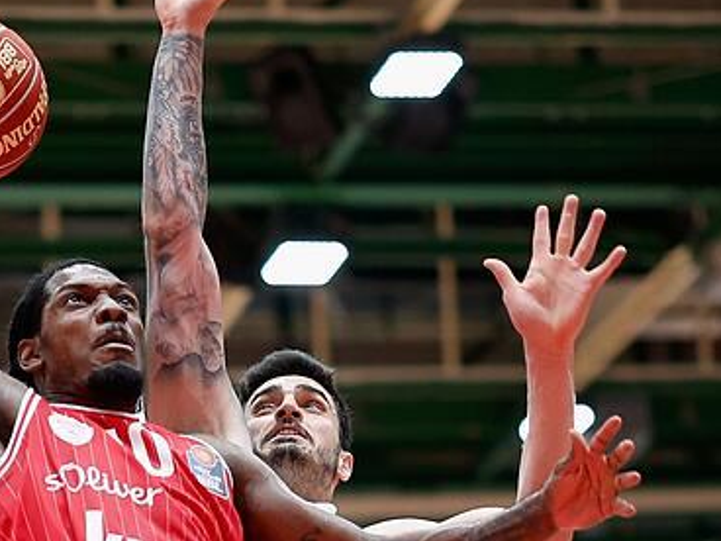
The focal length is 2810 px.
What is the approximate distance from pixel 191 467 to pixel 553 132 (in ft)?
37.0

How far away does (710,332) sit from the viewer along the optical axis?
20.5 meters

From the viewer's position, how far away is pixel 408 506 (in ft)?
66.2

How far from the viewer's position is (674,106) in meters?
16.4

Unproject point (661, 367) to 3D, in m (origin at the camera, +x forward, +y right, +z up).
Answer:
(20.82, 2.21, -0.71)

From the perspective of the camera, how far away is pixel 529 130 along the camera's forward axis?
667 inches

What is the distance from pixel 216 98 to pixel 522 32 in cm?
187

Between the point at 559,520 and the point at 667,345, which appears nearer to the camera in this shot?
the point at 559,520

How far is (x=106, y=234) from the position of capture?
1983 centimetres

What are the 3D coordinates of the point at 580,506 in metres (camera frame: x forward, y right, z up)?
(5.58, 0.44, -0.47)

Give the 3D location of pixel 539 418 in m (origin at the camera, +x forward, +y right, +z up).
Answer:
(6.36, 0.40, -0.33)

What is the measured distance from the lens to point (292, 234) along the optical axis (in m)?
16.0

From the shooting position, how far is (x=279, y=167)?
1635 centimetres

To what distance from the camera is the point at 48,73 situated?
50.6ft

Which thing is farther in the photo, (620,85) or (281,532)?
(620,85)

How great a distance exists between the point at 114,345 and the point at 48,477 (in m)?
0.42

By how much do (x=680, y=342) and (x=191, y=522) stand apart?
1614cm

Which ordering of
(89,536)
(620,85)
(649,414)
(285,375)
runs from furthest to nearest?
(649,414) → (620,85) → (285,375) → (89,536)

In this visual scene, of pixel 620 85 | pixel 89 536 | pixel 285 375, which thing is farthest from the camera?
pixel 620 85

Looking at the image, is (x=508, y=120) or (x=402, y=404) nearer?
(x=508, y=120)

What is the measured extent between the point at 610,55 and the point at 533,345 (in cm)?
1225

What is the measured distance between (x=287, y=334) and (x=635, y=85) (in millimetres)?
3621

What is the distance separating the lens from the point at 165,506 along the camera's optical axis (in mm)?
5697
